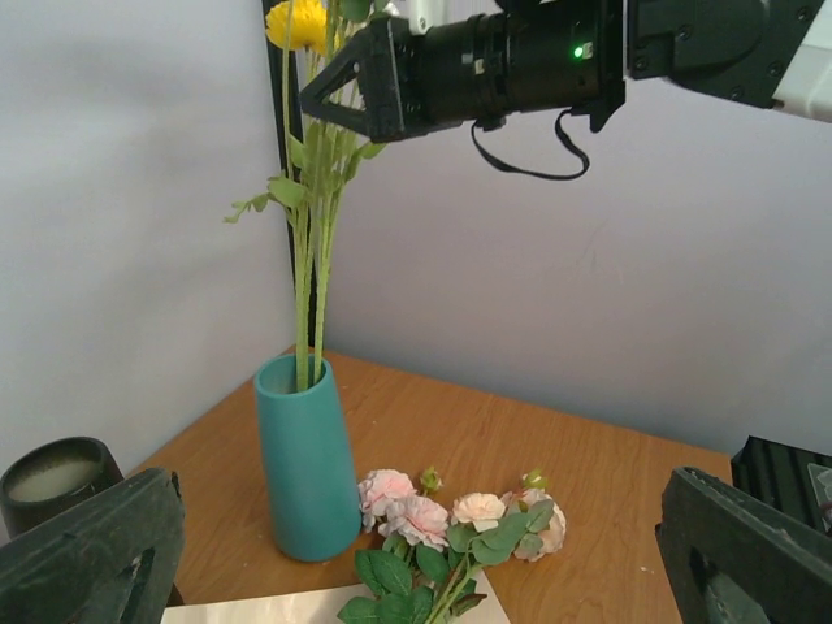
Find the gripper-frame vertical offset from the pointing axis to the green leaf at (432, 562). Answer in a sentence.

The TCP, moving up or down in the gripper frame to center on the green leaf at (432, 562), needs to go 35.5 cm down.

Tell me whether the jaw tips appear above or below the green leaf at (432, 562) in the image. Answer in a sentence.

The jaw tips appear above the green leaf at (432, 562) in the image.

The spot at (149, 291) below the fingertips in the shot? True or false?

False.

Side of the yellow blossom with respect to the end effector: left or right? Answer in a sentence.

Compared with the jaws, the yellow blossom is off to the left.

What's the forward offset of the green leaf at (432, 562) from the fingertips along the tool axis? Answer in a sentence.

Counting only the direction the gripper points, the green leaf at (432, 562) is ahead of the jaw tips by 27.5 cm.

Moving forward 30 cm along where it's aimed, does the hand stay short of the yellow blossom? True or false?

True.

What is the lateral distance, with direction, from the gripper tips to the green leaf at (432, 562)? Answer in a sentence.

With respect to the gripper tips, the lateral displacement of the green leaf at (432, 562) is 1.5 cm right.

